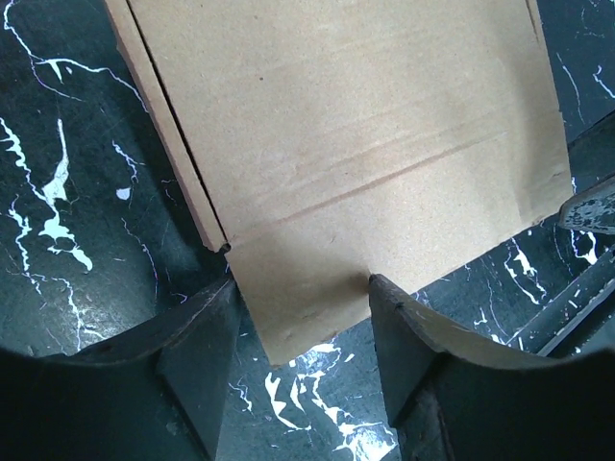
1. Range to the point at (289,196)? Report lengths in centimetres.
around 13.8 centimetres
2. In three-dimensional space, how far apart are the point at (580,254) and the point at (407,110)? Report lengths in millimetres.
around 208 millimetres
